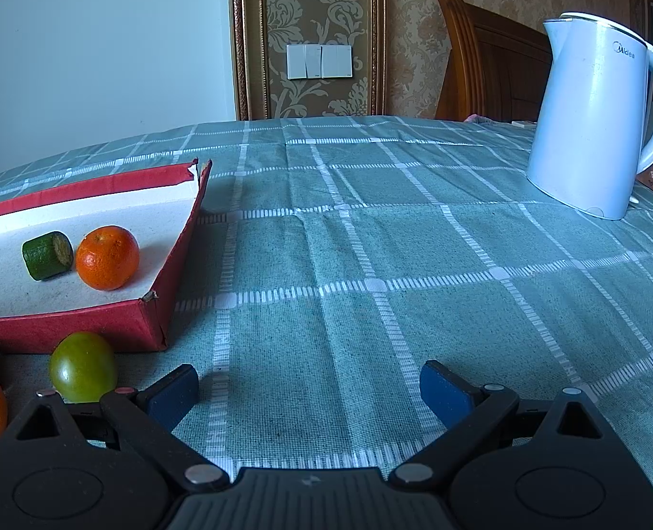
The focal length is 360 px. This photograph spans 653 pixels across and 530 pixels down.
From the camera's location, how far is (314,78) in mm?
809

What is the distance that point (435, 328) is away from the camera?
0.607ft

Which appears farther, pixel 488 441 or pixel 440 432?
pixel 440 432

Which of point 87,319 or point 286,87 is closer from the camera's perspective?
point 87,319

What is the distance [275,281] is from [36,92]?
86.8cm

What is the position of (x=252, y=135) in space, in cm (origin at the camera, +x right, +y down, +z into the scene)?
(-10.9, -19.7, 51.0)

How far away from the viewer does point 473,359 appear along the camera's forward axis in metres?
0.17

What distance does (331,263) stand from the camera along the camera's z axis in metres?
0.23

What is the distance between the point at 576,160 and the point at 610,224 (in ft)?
0.27

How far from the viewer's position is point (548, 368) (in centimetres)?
15.9

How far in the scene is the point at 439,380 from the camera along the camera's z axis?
117 millimetres

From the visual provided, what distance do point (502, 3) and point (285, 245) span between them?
1.37m

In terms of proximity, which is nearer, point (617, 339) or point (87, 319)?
point (87, 319)

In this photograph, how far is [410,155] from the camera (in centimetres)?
43.1

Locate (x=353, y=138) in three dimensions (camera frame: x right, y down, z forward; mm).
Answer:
(39, -178, 485)

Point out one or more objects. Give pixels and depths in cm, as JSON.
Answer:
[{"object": "white kettle", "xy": [593, 117], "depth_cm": 28.7}, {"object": "counter", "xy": [409, 261], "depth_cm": 23.8}]

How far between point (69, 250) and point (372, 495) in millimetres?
270

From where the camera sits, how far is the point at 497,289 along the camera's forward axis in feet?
0.70
